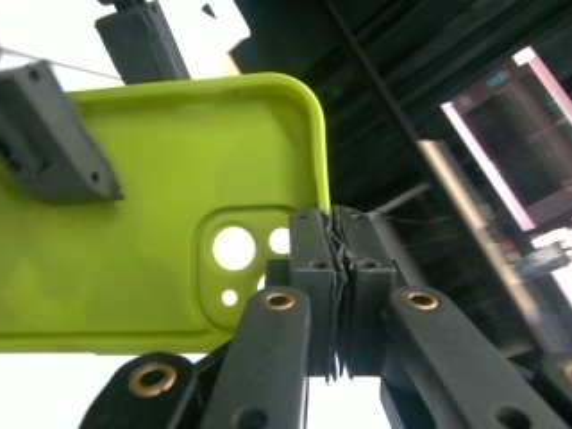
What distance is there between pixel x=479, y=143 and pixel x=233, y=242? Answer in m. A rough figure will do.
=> About 1.7 metres apart.
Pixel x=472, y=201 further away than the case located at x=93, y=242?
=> Yes.
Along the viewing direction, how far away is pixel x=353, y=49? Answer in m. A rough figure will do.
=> Roughly 1.2 metres.
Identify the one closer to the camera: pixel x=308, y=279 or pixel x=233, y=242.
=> The nearer one is pixel x=308, y=279.
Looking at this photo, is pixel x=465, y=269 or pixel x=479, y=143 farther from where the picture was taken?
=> That would be pixel x=465, y=269.
